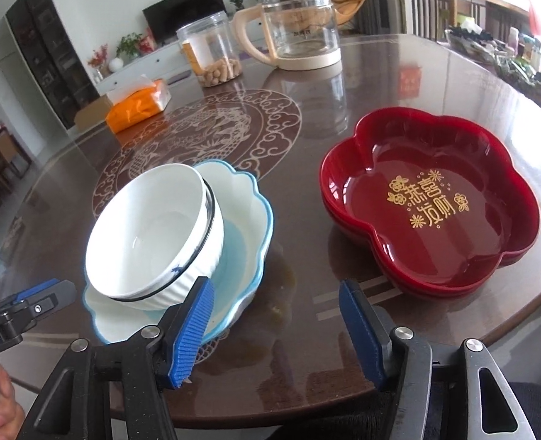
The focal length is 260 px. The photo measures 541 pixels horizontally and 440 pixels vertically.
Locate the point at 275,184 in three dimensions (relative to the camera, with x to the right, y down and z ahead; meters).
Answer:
(0.005, -0.036, 0.265)

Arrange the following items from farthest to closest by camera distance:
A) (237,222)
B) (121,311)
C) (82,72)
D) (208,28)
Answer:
(82,72)
(208,28)
(237,222)
(121,311)

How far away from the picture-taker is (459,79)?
1.095 ft

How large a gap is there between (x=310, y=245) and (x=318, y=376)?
0.107 metres

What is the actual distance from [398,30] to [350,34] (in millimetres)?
593

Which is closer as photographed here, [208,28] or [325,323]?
[325,323]

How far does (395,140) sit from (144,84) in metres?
0.508

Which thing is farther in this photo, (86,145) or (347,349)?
(86,145)

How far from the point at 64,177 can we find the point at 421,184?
0.694 meters

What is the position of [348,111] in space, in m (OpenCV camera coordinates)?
(0.108, -0.150, 0.321)

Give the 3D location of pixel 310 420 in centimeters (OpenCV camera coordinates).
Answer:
(2.6, 13.7, 13.4)

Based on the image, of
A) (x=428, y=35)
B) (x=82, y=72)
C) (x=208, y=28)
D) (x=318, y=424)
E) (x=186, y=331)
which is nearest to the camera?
(x=186, y=331)

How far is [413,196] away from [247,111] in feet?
0.958

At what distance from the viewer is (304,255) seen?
0.683 ft

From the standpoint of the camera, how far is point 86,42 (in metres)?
1.866

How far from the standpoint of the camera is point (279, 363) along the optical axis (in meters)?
0.160

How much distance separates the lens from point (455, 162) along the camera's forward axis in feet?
0.633

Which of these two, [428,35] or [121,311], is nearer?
[121,311]

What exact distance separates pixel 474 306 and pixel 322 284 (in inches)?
4.96

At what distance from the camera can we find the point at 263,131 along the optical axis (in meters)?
0.334

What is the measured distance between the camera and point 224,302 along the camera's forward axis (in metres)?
0.187

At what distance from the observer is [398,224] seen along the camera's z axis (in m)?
0.178

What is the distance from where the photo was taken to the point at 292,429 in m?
0.133
